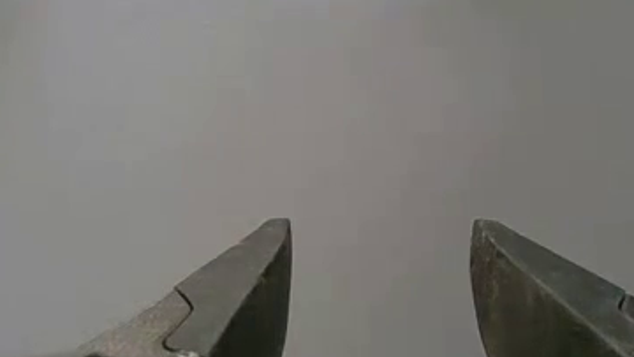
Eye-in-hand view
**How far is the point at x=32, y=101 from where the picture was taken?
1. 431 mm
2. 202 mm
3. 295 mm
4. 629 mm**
3

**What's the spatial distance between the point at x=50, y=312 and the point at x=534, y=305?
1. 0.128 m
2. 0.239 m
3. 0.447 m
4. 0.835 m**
2

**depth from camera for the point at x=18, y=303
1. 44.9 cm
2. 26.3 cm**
2

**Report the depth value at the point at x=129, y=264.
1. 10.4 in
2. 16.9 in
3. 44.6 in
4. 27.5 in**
1

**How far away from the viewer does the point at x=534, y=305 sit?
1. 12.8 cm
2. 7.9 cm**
2

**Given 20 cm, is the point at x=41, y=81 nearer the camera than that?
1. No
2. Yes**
1

